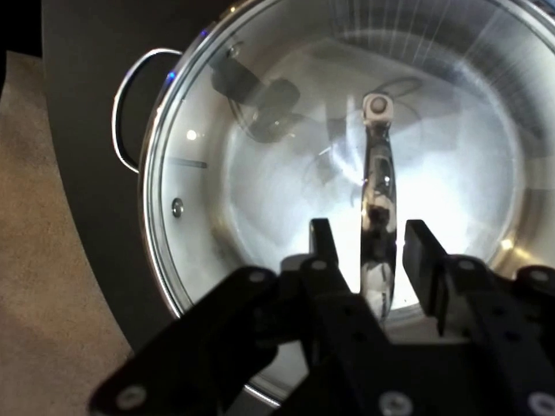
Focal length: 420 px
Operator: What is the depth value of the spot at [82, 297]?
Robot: 134 cm
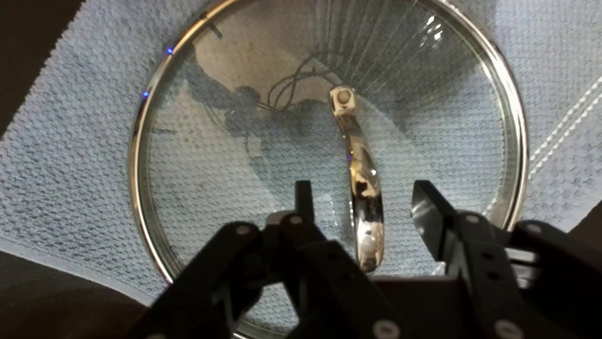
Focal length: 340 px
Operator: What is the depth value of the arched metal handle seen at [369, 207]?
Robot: 17 cm
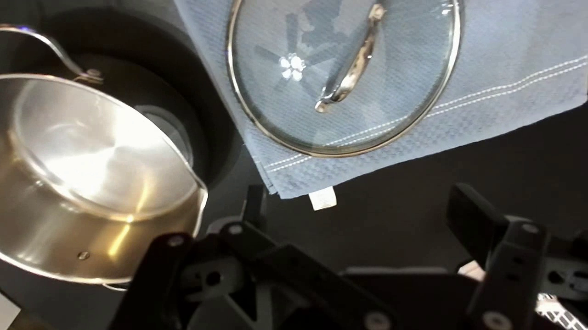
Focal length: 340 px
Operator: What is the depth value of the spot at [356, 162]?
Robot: 46 cm
